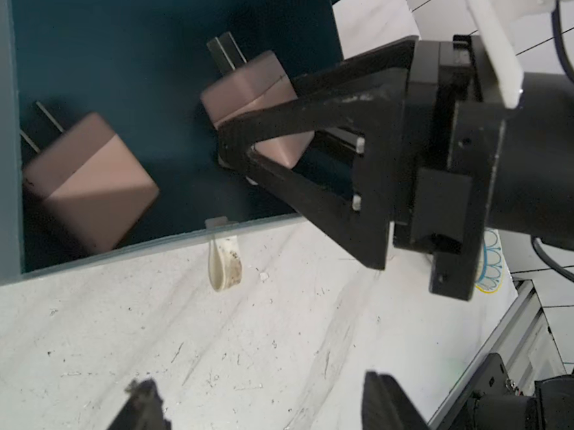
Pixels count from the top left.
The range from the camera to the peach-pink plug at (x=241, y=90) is nineteen centimetres.
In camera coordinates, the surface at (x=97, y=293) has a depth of twenty-six centimetres.
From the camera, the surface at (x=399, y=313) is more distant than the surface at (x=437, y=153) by thirty-four centimetres.
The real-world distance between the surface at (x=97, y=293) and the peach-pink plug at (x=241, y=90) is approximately fifteen centimetres.
